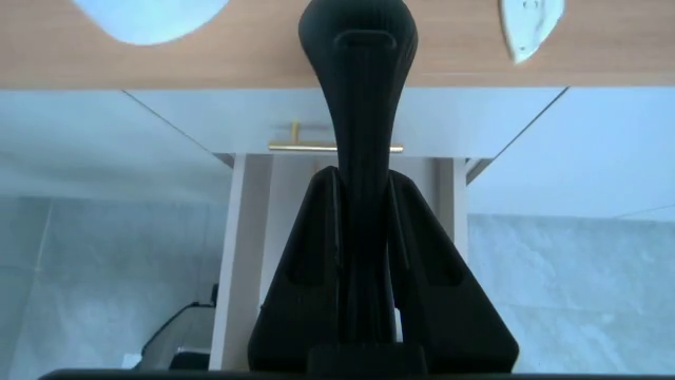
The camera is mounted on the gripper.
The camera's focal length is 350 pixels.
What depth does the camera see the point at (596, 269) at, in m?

about 0.903 m

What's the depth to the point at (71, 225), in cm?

about 108.4 cm

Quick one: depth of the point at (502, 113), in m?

about 0.320 m

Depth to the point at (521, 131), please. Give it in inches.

about 14.2 in

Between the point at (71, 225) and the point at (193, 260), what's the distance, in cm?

about 42.9 cm

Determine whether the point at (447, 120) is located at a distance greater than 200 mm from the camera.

yes

